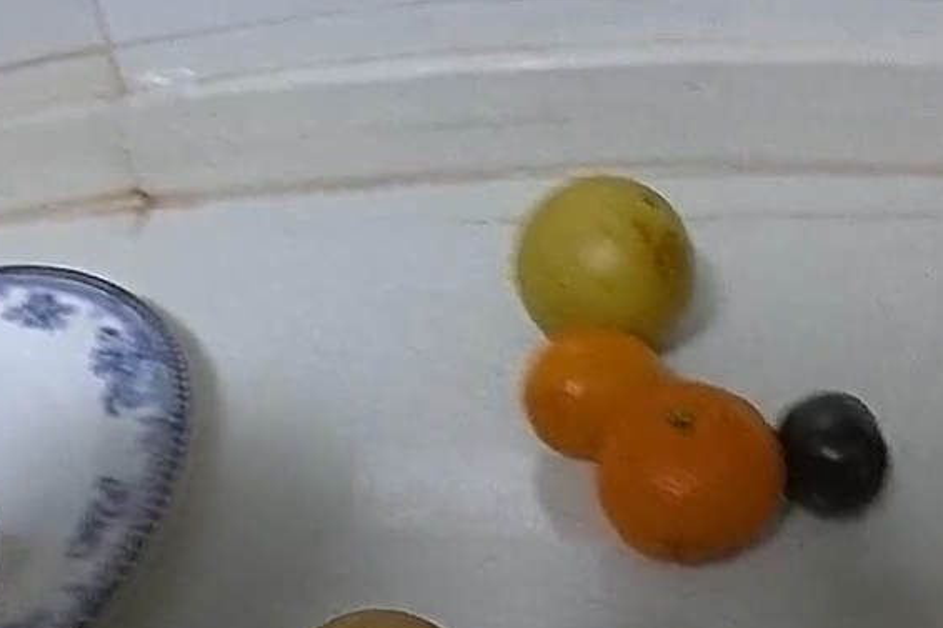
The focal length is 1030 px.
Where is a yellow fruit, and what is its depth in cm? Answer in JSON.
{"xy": [603, 249], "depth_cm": 24.9}
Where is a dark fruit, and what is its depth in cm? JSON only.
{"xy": [835, 450], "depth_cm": 20.8}
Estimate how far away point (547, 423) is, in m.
0.24
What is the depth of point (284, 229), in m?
0.36
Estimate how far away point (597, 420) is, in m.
0.23
